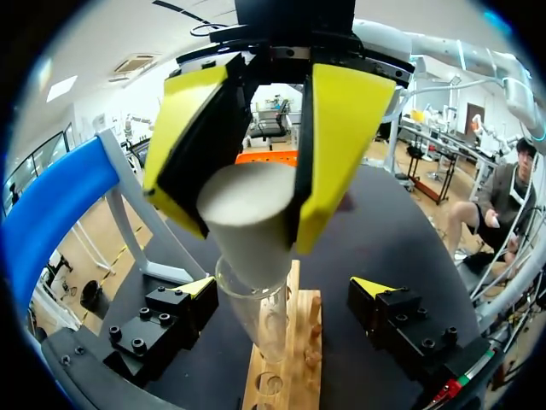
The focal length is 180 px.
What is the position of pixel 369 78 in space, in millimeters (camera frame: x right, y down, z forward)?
(44, -68, 64)

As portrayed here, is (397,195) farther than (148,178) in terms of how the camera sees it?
Yes

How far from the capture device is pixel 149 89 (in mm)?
2994

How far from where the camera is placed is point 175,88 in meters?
0.066

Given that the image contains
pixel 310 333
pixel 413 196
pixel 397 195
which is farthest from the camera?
pixel 413 196

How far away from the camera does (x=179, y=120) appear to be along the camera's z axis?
0.214 feet

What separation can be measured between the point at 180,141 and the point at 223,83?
0.117ft

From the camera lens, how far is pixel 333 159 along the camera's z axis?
0.064m

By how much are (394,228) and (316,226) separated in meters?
0.370

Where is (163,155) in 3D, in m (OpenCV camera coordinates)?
(-0.052, -0.025, 0.064)

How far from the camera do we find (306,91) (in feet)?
0.220

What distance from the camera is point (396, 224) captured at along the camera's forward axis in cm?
35.8

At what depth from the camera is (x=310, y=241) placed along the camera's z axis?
0.228 ft

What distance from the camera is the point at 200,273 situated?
257 millimetres

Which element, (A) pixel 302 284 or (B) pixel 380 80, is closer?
(B) pixel 380 80

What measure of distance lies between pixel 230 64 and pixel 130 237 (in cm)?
30.4

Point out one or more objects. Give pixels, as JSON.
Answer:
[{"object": "white stopper", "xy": [247, 221]}, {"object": "test tube", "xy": [256, 313]}]

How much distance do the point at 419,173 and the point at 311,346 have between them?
328.2 centimetres
